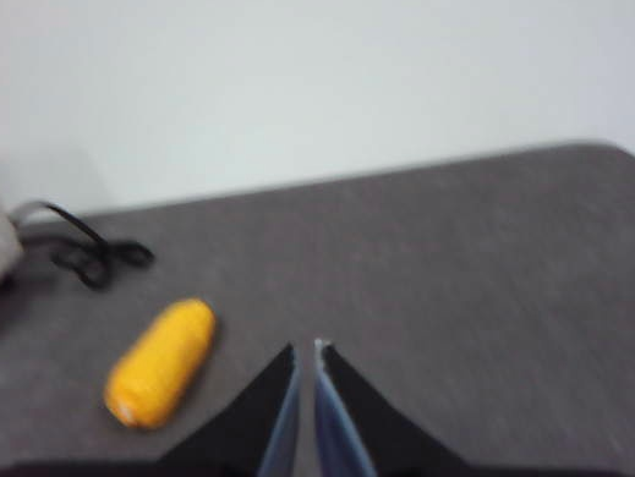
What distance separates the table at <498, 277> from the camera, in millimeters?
502 mm
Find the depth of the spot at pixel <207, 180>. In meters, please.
0.794 m
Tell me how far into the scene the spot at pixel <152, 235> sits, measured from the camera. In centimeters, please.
69.9 cm
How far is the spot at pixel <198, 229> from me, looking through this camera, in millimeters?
697 mm
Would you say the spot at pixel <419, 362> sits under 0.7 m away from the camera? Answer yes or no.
yes
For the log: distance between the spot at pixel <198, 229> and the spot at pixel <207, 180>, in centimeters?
12.1 cm
